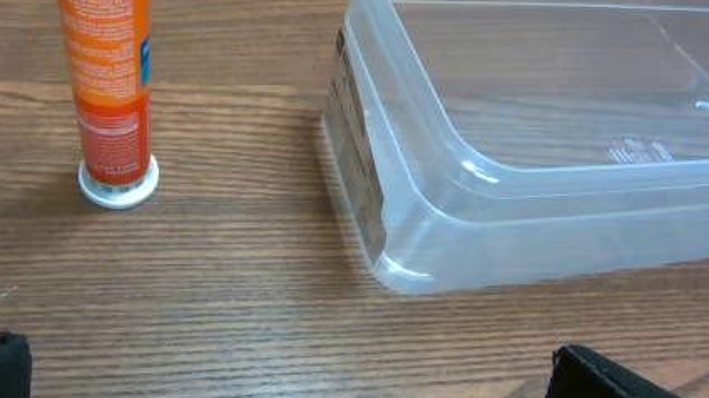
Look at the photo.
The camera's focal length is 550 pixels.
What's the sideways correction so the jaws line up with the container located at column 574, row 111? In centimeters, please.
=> Close to 17.5 cm to the right.
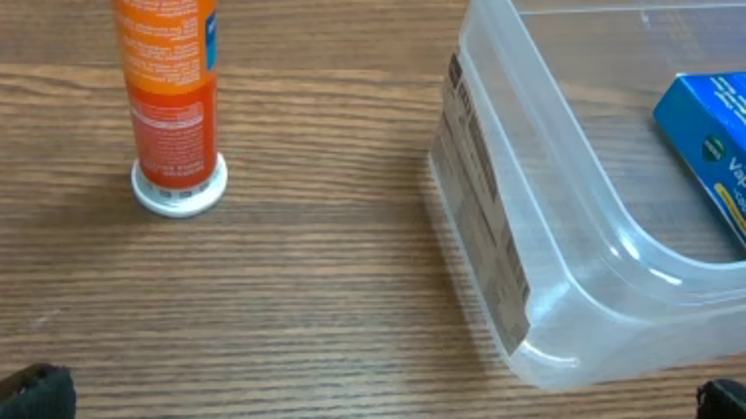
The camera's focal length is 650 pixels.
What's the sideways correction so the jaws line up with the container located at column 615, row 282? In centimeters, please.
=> Close to 5.8 cm to the right.
